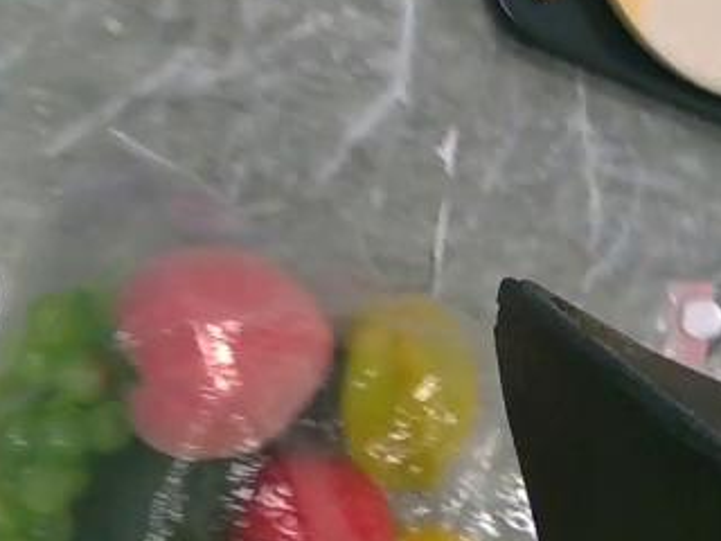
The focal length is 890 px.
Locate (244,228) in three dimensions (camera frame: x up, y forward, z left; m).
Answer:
(0.019, 0.401, 0.053)

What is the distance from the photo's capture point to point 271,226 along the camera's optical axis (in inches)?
16.03

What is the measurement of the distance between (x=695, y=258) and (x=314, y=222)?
9.17 inches

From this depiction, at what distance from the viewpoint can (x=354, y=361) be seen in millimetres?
360

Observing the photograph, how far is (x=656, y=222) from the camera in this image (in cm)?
50.7

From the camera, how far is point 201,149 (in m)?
0.395

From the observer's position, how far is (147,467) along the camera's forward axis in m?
0.321

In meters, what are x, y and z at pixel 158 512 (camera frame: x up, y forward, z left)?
(-0.087, 0.319, 0.073)

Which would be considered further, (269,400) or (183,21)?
(183,21)

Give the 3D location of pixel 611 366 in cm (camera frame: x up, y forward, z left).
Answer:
(-1.1, 10.8, -2.9)

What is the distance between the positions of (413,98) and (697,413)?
365mm

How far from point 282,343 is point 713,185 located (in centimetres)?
31.8

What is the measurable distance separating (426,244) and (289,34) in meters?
0.123

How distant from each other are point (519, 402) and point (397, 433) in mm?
232

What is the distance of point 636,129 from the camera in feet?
1.662

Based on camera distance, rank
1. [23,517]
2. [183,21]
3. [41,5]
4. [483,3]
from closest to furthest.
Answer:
[23,517] < [41,5] < [183,21] < [483,3]

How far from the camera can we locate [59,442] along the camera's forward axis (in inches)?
12.39

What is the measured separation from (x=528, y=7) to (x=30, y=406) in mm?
329

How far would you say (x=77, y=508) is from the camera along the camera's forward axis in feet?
1.041

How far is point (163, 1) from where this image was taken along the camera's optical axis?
1.284 ft

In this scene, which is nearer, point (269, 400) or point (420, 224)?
point (269, 400)

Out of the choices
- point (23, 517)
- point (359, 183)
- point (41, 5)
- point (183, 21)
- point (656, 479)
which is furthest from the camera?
point (359, 183)
